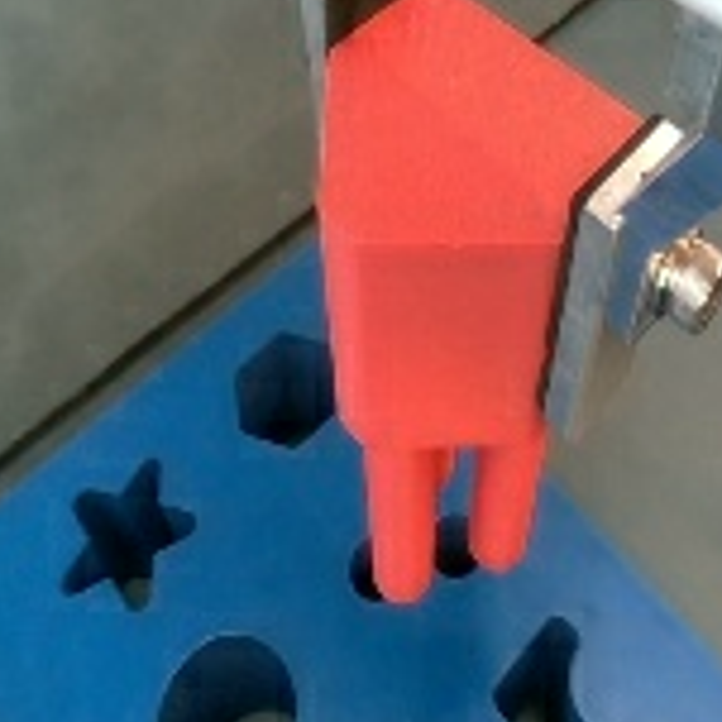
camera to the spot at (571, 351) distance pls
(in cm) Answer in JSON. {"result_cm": 12.7}
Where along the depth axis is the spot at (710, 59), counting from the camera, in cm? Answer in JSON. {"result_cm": 9.5}
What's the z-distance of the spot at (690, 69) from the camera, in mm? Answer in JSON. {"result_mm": 101}
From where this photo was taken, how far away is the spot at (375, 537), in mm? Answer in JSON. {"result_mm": 186}
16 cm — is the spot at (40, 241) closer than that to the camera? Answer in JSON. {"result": false}
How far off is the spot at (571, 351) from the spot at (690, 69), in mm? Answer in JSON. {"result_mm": 40}
